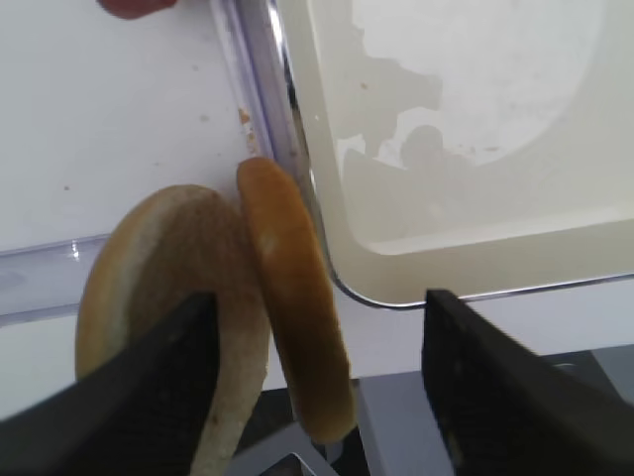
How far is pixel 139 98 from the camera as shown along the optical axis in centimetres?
17.8

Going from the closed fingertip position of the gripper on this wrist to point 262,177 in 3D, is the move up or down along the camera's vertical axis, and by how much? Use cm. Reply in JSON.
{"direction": "up", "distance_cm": 3.8}

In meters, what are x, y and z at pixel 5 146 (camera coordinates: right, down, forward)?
(-0.118, -0.026, 0.185)

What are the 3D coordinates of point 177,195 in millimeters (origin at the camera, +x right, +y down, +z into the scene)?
(-42, -6, 147)

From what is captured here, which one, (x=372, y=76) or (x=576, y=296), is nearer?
(x=372, y=76)

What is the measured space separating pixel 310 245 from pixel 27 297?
0.542ft

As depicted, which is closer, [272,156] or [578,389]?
[578,389]

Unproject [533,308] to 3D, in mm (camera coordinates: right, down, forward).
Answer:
(98, 43, 223)

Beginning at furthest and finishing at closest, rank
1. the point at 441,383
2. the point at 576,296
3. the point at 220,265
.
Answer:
the point at 576,296 → the point at 220,265 → the point at 441,383

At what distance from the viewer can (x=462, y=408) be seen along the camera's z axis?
95 millimetres

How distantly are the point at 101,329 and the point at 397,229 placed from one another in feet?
0.402

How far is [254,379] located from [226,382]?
0.022 meters

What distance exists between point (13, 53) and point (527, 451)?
7.53 inches

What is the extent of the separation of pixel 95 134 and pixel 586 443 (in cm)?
18.0

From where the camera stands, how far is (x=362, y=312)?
0.224m

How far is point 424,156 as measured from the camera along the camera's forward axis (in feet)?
0.615

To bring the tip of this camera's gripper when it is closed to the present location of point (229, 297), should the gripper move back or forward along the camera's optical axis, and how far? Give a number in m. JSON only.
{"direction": "forward", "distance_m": 0.045}

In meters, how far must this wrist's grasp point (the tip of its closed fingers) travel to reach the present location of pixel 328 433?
0.028

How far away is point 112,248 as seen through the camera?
0.415ft

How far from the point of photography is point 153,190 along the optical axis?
0.637ft

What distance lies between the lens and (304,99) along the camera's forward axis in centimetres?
17.0

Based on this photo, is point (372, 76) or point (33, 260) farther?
point (33, 260)

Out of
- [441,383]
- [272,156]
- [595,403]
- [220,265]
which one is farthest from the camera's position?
[272,156]

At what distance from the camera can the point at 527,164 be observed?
0.621ft

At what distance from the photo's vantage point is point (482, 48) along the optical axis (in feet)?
0.557

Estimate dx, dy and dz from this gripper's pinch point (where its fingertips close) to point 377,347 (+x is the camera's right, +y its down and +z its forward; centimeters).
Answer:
(2.8, 3.6, 11.2)

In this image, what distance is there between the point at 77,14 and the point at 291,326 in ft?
0.428
